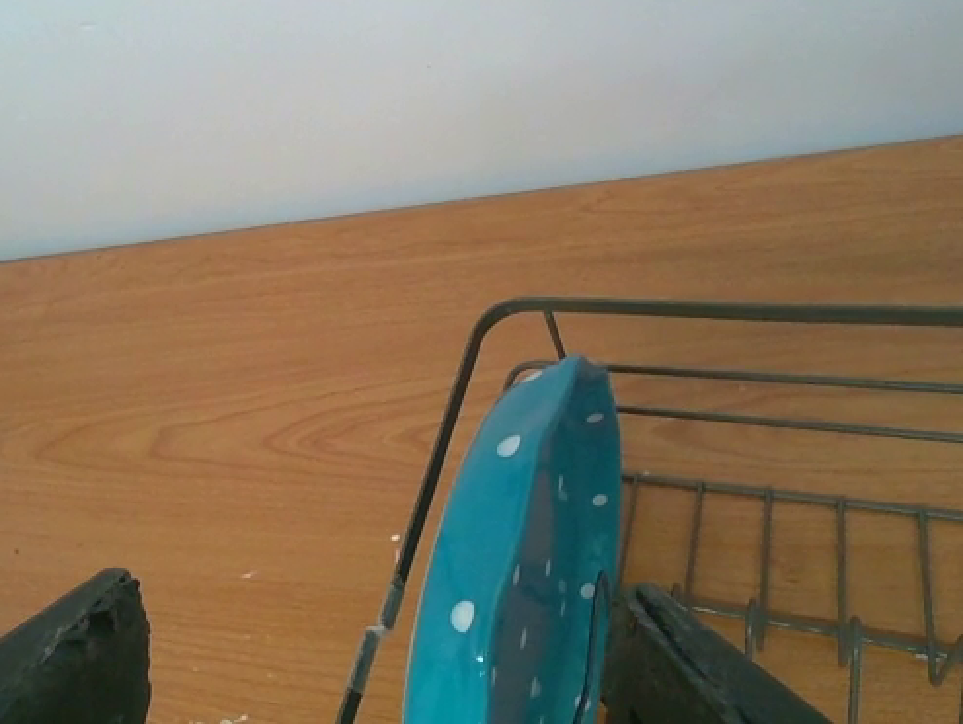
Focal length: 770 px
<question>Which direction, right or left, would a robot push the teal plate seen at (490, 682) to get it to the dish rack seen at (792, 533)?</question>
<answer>Right.</answer>
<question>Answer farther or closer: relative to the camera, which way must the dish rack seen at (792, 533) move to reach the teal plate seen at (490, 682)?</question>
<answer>Closer.</answer>
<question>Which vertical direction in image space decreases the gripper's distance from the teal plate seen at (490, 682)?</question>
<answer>Down.</answer>
